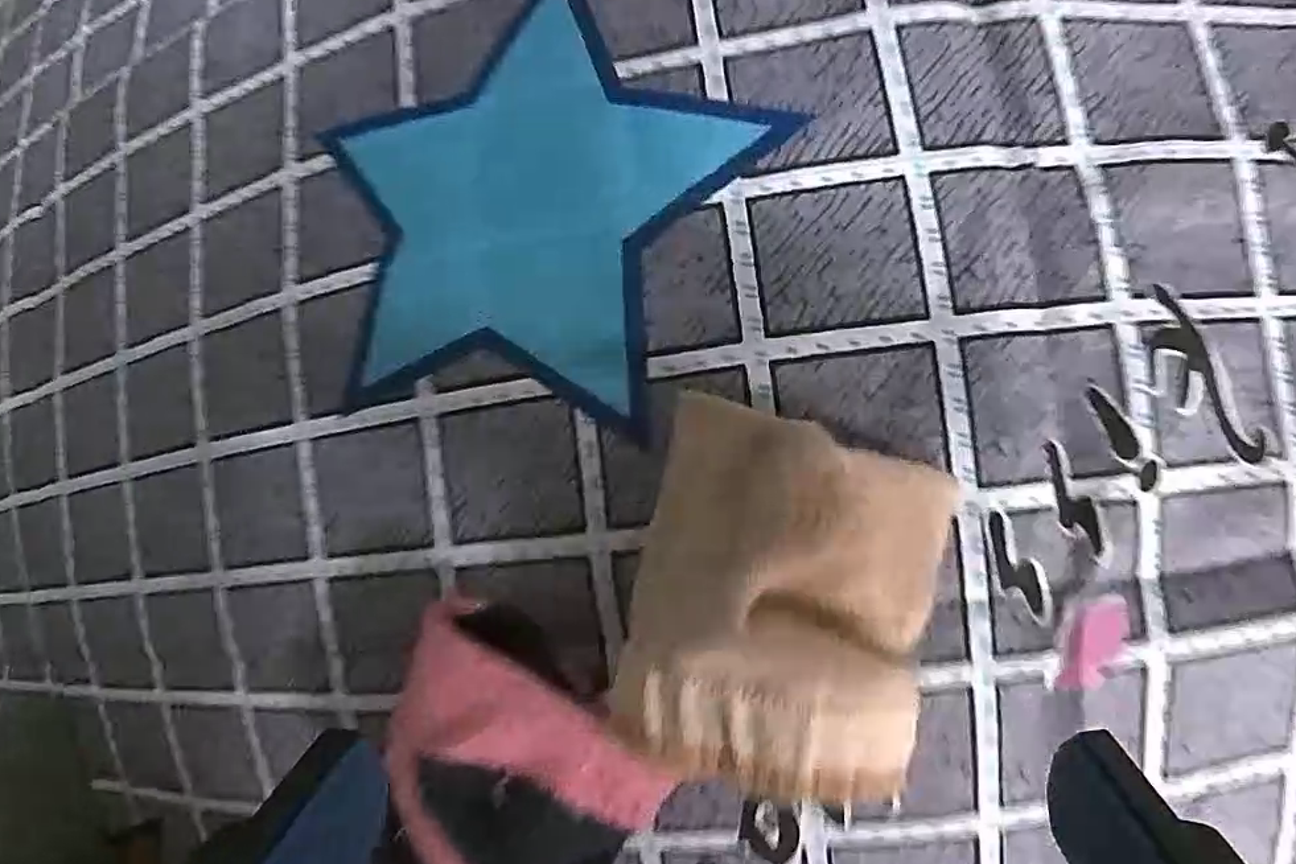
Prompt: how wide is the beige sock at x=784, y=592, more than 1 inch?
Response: yes

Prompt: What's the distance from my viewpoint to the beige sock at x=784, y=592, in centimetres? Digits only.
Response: 14

